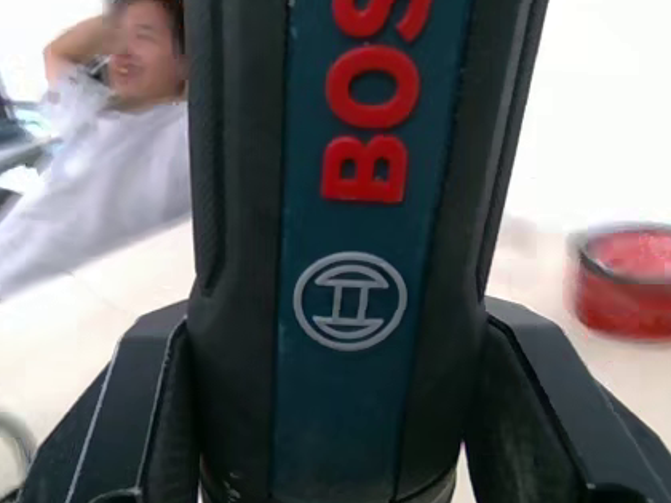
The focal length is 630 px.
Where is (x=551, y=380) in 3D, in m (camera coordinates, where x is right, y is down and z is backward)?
(0.023, 0.014, -0.069)

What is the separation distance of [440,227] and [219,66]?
27 mm

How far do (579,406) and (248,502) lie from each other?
42 millimetres

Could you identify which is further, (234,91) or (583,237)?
(583,237)

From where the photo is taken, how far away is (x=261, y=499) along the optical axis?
3.07 inches

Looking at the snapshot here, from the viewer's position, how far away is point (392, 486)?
0.252 feet

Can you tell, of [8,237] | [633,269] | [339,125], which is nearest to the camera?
[339,125]

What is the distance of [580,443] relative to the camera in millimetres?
62

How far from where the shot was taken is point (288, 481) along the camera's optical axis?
0.248 feet

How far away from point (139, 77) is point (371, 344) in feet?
2.96

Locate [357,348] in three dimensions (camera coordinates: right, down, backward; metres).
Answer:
(0.002, 0.011, -0.068)

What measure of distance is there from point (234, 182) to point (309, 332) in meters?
0.02

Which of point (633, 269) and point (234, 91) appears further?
point (633, 269)

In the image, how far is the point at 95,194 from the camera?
0.90m

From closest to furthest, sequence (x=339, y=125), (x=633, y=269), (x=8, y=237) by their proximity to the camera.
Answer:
(x=339, y=125)
(x=633, y=269)
(x=8, y=237)

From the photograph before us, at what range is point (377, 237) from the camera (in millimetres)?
64

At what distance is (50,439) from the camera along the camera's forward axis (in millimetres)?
61

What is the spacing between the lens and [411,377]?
0.233ft

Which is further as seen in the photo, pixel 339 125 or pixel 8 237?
pixel 8 237

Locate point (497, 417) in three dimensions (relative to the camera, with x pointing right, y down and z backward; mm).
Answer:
(19, 20, -76)

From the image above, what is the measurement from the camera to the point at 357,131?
2.40 inches

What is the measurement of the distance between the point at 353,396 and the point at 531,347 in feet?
0.07
